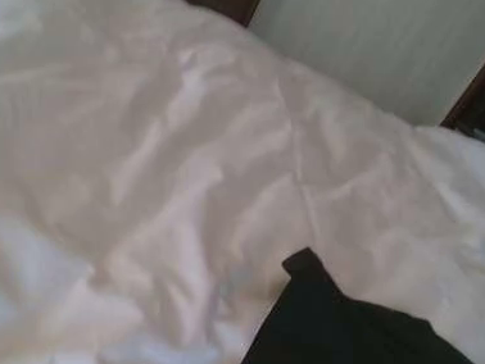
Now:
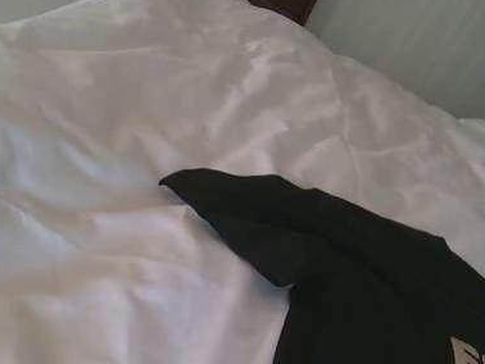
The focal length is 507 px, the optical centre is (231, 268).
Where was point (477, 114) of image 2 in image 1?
[428, 114]
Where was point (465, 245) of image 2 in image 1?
[449, 321]
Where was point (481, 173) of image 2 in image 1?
[450, 199]
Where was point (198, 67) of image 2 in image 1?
[105, 93]
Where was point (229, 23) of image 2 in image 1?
[156, 29]
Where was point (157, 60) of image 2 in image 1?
[43, 89]
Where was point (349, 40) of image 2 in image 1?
[297, 39]
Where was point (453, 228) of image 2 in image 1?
[433, 295]
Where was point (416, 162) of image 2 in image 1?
[381, 196]
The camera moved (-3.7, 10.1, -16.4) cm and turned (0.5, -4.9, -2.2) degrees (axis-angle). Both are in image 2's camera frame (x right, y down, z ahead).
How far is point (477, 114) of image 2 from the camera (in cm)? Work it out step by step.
In image 1: (428, 114)
Lens distortion: small
Without the rotation = (428, 114) rotated by (-0.5, 4.9, 2.2) degrees = (485, 122)
Shift in x = 485 - 477 = 8 px, too small to triangulate
Depth by eye ≈ 348.6 cm
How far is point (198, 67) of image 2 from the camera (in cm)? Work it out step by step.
In image 1: (105, 93)
Lens distortion: small
Without the rotation = (105, 93) rotated by (-0.5, 4.9, 2.2) degrees = (157, 97)
Shift in x = 157 - 198 = -41 px
Pixels from centre = 157 - 231 = -74 px
Depth = (focal length · move right - pixels from centre · move ahead) / shift = (507 · (-3.7) - (-74) · (-16.4)) / (-41) = (-1875.9 - 1213.6) / (-41) = -3089.5 / (-41) = 75.4 cm
